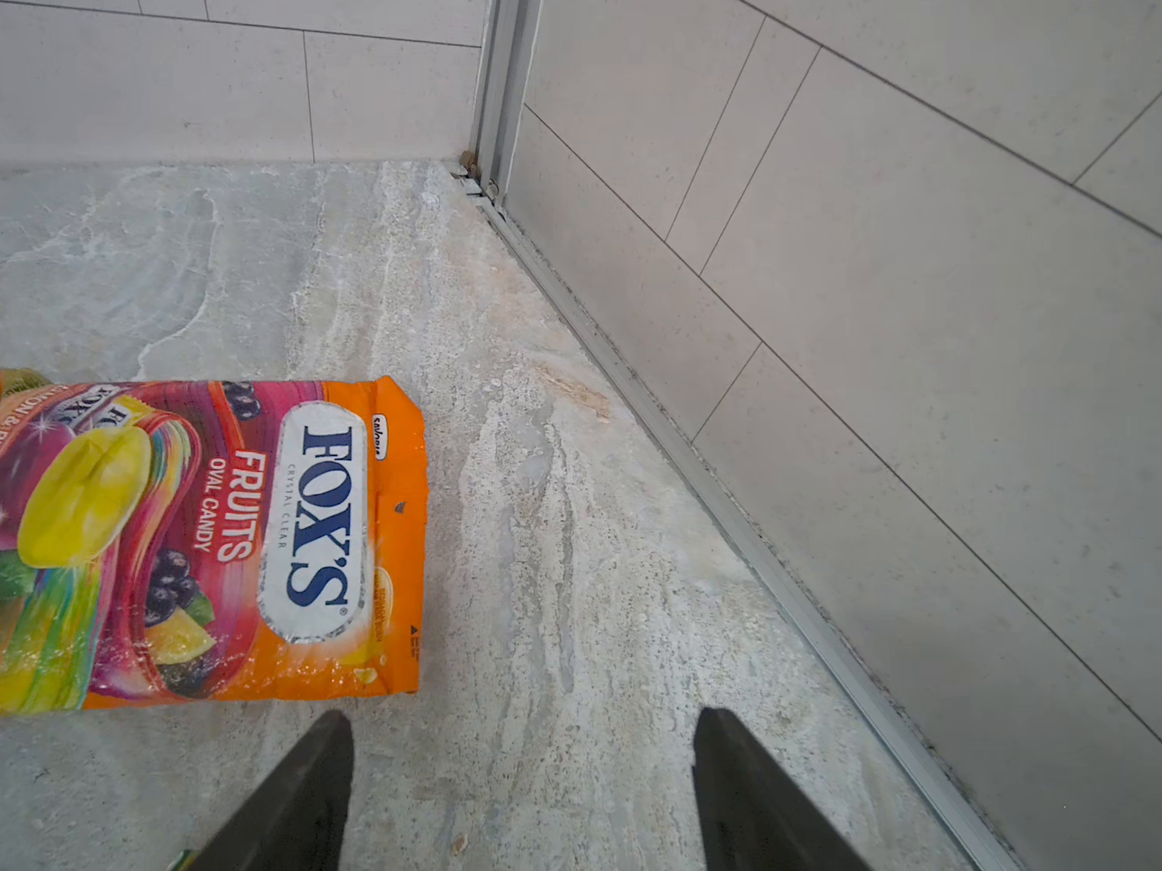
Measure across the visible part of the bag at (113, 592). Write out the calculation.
Physical span ≈ 11.5 cm
Edge pixels: (89, 384), (126, 705)
Apparent span = √((126 − 89)² + (705 − 384)²) = 323 px
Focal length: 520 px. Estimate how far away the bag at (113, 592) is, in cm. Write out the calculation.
Distance from the camera = focal length × physical span / apparent span = 520 × 11.5 / 323 = 18.5 cm
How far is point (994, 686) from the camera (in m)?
0.25
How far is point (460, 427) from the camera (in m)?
0.28
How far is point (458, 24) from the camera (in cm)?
41.7
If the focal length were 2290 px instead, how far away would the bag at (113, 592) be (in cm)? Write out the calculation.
Distance from the camera = focal length × physical span / apparent span = 2290 × 11.5 / 323 = 81.5 cm
